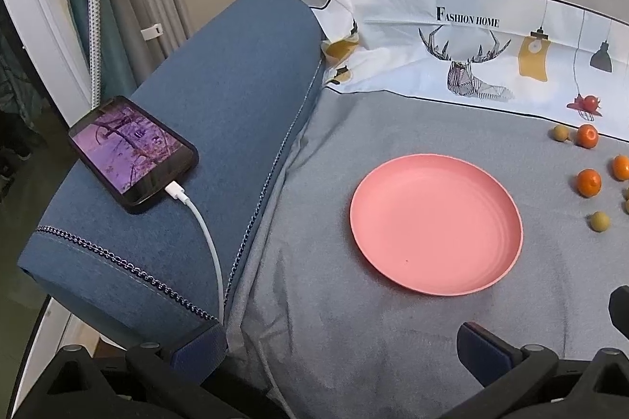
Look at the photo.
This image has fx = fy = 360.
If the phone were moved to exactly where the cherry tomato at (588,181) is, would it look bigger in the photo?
No.
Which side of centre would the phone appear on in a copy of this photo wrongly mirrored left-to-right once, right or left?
Right.
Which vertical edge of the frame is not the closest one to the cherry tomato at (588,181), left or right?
Left.
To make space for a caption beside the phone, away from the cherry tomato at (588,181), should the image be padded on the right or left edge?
Left.
